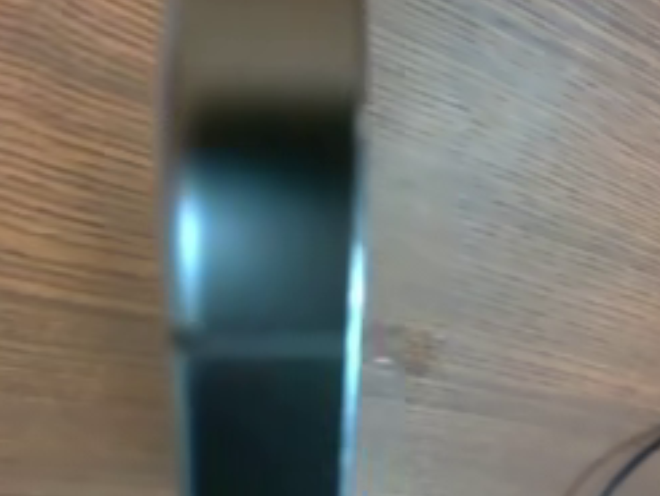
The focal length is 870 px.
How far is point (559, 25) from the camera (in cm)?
22.7
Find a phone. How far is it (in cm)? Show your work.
Pixel: (264, 288)
Opposite edges: (173, 325), (360, 325)
Size in the image = 360 - 173 = 187 px
True size ≈ 1.1 cm
Distance from the camera = focal length · true size / size in the image = 870 · 1.1 / 187 = 5.1 cm
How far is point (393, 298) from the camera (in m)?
0.26
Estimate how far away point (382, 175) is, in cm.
23.1
